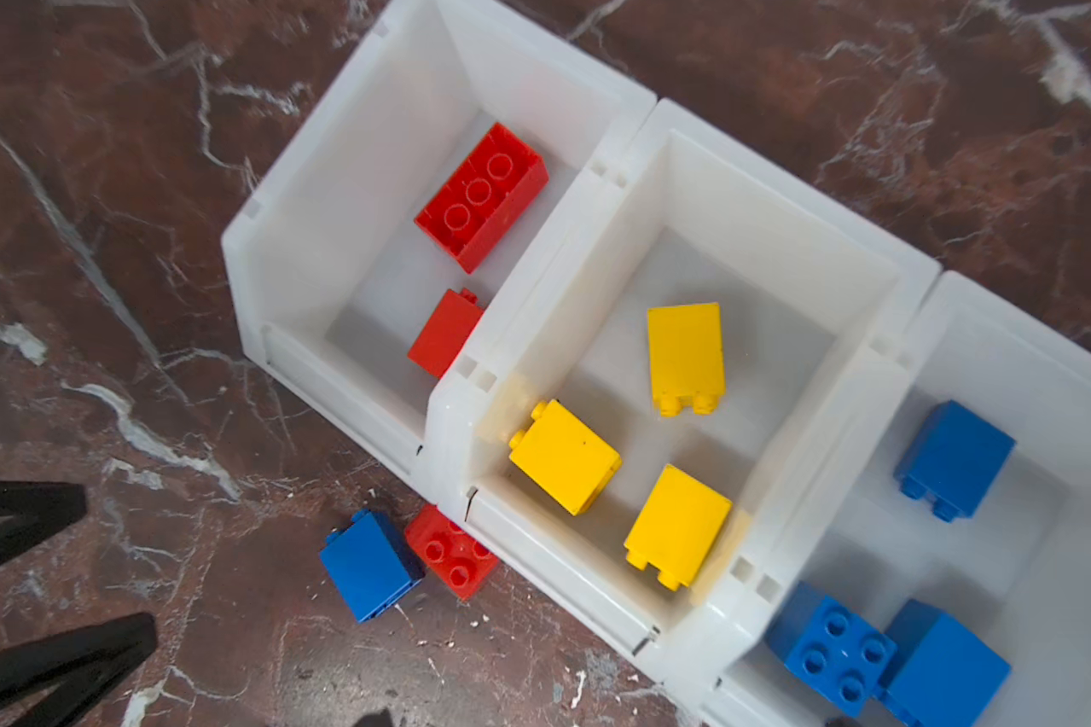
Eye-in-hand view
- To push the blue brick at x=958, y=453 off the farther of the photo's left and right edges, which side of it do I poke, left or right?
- Right
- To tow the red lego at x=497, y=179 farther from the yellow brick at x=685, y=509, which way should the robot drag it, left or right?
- Left
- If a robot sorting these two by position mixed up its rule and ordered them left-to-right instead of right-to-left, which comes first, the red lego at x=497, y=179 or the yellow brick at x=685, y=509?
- The red lego
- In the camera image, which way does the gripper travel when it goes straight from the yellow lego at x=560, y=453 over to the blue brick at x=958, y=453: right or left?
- Right
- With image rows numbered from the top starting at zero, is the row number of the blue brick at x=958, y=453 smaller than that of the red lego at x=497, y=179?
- No
